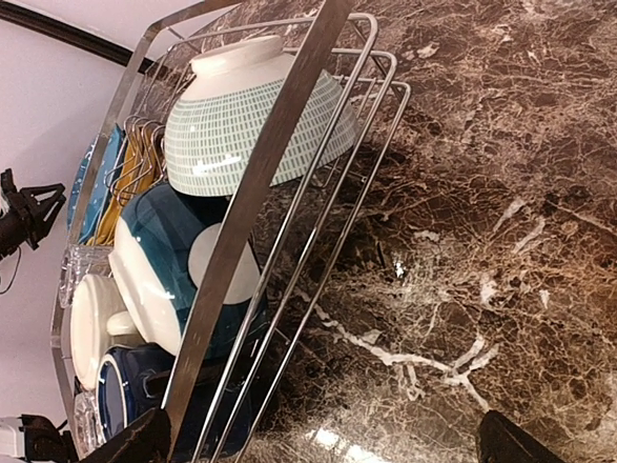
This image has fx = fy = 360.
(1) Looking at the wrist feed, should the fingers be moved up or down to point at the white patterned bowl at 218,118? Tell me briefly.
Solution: The gripper should go up.
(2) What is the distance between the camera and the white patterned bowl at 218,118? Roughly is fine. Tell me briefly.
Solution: Roughly 6 inches.
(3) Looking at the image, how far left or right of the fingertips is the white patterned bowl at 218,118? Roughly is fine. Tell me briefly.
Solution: I'd say 2 inches left.
